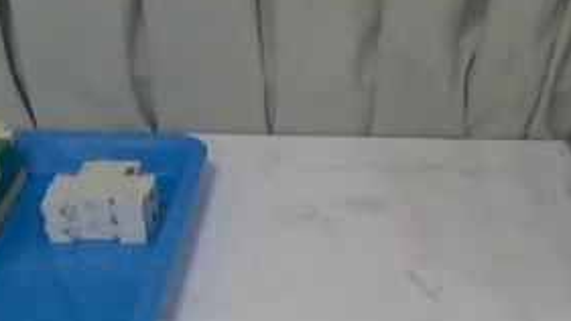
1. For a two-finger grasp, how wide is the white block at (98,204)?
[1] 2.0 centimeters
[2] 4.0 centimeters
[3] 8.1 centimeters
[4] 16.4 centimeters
3
